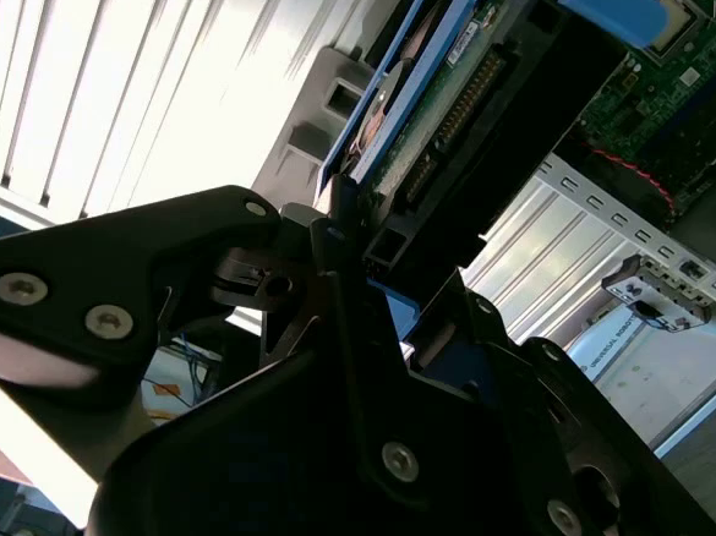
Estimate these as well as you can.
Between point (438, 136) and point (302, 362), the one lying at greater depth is point (438, 136).
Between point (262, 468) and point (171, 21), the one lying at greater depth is point (171, 21).
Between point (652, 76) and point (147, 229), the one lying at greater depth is point (652, 76).
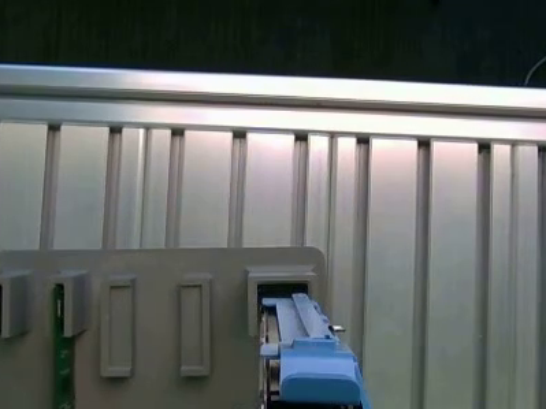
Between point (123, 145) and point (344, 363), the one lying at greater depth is point (123, 145).
